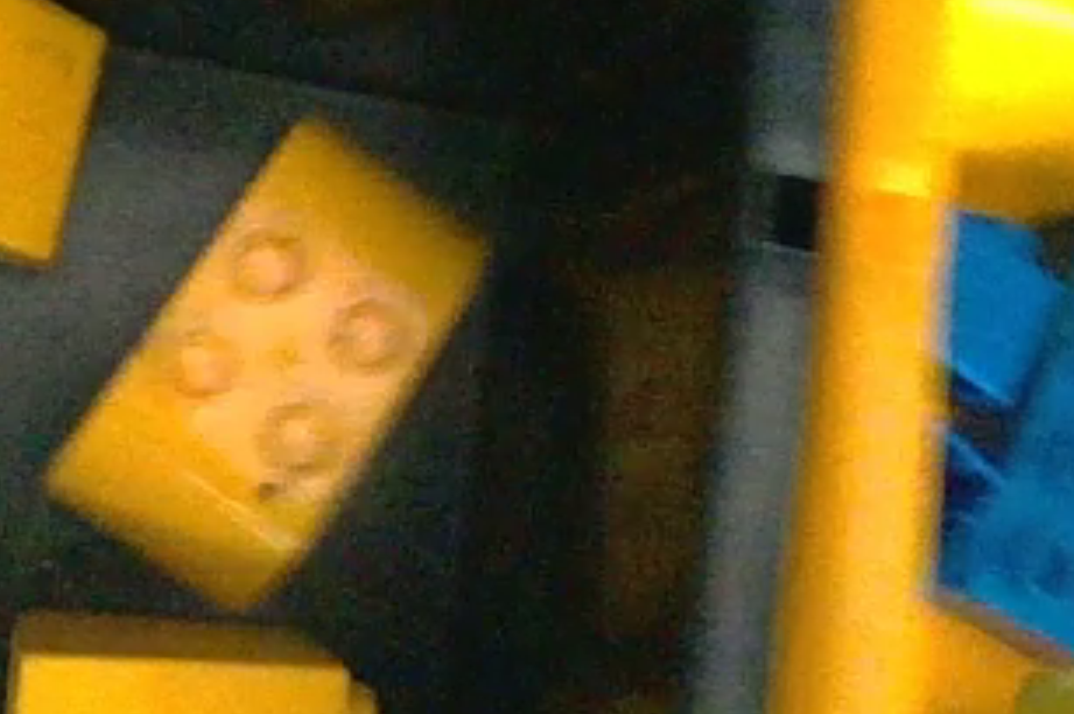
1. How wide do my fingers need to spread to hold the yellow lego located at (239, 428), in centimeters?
3.2 cm or so.
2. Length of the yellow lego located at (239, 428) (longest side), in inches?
2.4 in, roughly.
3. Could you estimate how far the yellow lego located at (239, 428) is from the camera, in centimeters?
Approximately 17.3 cm.
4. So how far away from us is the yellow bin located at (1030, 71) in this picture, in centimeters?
It's about 15.4 cm away.
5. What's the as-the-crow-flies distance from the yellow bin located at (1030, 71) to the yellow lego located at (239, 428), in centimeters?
About 10.3 cm.
